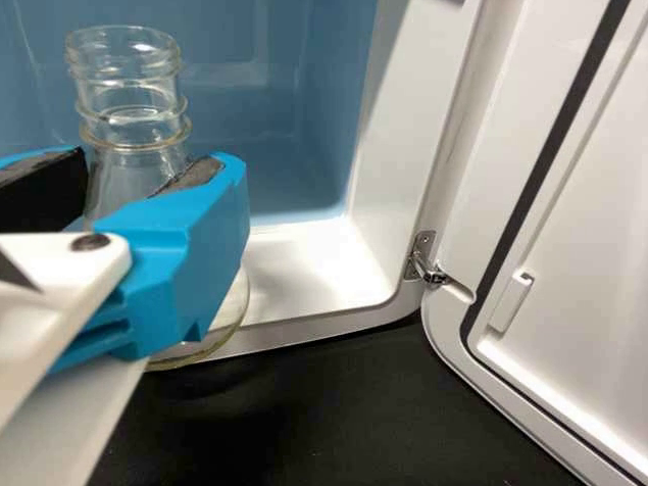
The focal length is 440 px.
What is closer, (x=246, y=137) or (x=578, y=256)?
(x=578, y=256)

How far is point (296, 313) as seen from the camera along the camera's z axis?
0.242 m

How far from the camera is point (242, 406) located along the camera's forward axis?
0.227m

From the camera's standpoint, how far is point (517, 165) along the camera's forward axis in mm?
181

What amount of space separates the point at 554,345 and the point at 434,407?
71mm

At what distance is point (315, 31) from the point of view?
319 millimetres

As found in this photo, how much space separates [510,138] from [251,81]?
231mm

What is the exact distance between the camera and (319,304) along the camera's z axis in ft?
0.817

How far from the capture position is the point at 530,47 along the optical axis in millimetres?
165

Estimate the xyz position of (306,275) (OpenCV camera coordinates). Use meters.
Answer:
(-0.010, 0.019, 0.266)

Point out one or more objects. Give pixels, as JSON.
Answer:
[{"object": "flask", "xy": [125, 90]}]

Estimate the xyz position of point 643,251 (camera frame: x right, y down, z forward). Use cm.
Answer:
(11.5, 0.3, 16.3)

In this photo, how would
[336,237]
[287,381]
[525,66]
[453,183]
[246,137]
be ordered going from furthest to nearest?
[246,137]
[336,237]
[287,381]
[453,183]
[525,66]

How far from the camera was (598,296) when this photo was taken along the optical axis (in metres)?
0.180

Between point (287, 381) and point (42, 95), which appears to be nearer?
point (287, 381)

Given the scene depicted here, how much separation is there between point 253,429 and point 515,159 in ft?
0.563

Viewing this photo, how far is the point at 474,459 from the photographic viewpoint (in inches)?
8.66

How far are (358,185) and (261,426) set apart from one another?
0.150m
